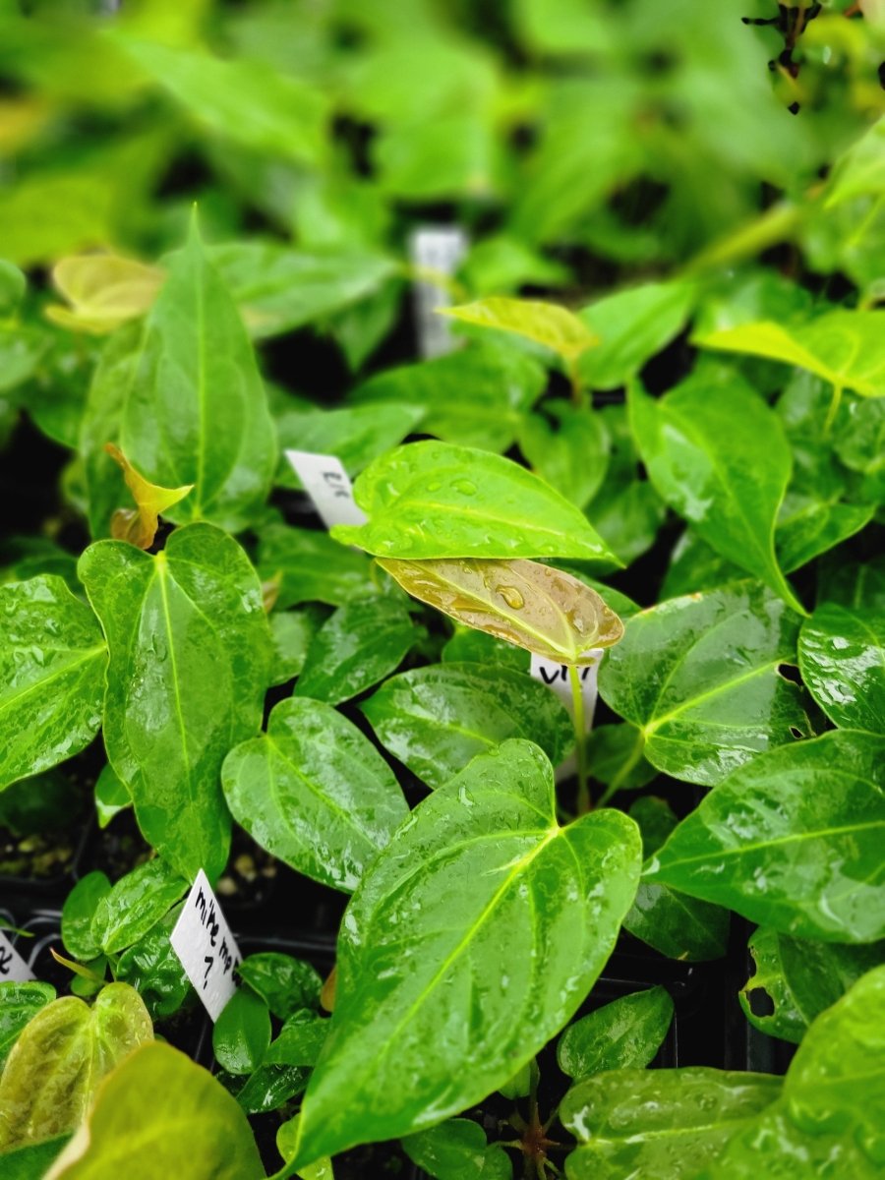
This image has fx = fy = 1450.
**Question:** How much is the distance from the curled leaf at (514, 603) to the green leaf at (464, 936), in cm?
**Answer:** ~9.0 centimeters

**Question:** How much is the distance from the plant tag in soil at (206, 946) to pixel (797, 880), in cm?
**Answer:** ~15.6 centimeters

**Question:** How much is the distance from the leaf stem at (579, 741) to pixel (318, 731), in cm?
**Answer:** ~7.5 centimeters

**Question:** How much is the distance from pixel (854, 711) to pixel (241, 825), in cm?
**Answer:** ~16.7 centimeters

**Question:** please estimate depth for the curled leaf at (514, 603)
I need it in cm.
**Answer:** ~39.0 centimeters

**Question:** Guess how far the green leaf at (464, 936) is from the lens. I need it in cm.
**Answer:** ~35.0 centimeters

